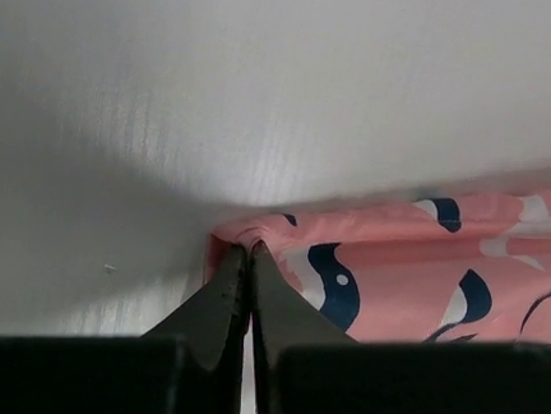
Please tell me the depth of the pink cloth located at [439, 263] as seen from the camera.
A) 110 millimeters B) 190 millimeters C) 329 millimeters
B
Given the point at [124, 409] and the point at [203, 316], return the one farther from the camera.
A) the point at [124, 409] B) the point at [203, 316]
B
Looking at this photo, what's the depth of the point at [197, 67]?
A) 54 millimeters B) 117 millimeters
B
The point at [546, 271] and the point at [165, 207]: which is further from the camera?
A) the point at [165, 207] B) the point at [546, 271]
B
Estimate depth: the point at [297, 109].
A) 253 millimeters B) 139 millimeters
B
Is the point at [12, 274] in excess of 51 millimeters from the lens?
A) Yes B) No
A
